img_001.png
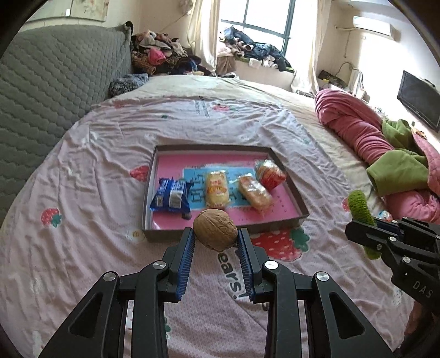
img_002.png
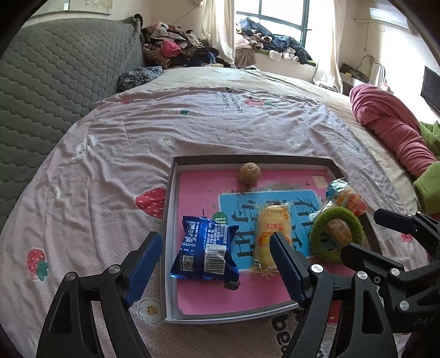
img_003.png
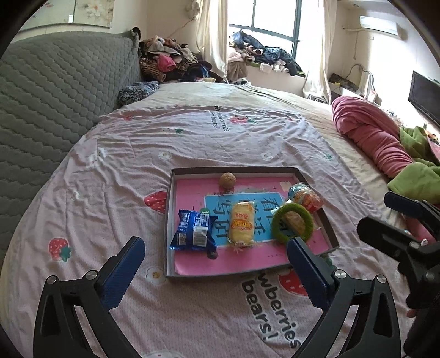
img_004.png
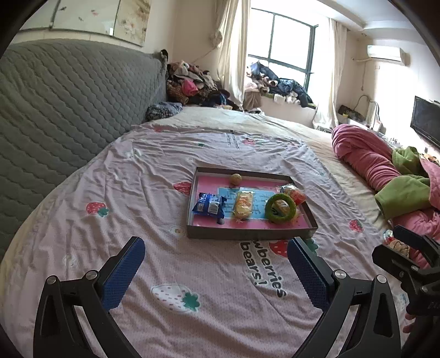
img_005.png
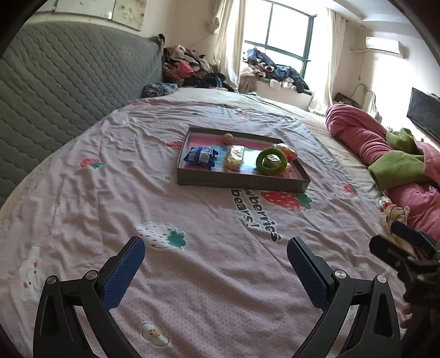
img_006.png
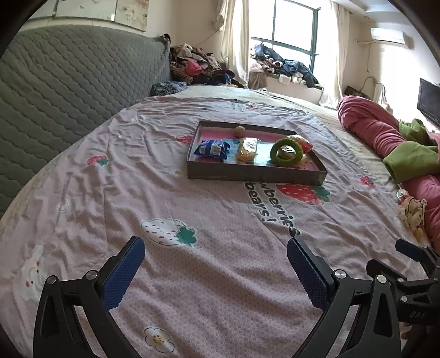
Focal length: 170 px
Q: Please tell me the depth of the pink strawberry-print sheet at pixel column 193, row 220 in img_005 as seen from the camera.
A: 272 millimetres.
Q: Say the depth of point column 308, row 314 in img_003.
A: 184 millimetres.
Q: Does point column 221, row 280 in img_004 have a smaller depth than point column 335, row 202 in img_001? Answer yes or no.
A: Yes.
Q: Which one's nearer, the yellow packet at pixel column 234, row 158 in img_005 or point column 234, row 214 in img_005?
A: Point column 234, row 214 in img_005.
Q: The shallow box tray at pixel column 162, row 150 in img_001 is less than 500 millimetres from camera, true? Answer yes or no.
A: Yes.
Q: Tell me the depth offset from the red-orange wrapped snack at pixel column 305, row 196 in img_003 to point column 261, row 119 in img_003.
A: 374 millimetres.
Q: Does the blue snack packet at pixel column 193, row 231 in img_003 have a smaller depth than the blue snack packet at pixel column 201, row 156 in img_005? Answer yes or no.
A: Yes.
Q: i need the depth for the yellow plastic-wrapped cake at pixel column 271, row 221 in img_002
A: 194 millimetres.
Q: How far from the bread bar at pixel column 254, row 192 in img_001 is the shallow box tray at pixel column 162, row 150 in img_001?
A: 244 millimetres.
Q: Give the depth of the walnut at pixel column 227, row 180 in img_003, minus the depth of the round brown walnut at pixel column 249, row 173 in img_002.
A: 101 millimetres.
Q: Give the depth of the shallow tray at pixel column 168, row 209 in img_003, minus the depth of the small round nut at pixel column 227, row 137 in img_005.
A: -197 millimetres.
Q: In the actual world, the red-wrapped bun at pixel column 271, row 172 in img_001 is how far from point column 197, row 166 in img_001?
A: 171 millimetres.
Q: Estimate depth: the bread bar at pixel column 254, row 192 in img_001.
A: 325 millimetres.
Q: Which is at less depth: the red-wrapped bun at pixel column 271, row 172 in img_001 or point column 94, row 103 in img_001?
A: The red-wrapped bun at pixel column 271, row 172 in img_001.
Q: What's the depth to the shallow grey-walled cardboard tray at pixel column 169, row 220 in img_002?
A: 202 millimetres.
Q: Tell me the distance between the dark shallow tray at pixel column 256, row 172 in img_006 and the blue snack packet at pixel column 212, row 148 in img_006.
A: 111 millimetres.
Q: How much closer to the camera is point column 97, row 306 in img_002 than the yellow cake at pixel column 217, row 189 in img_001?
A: 189 millimetres.
